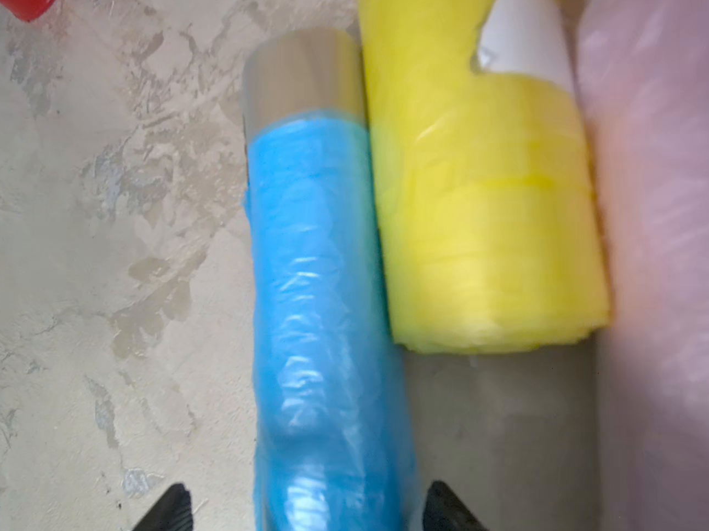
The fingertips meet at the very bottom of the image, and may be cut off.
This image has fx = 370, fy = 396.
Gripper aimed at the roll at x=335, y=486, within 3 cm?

yes

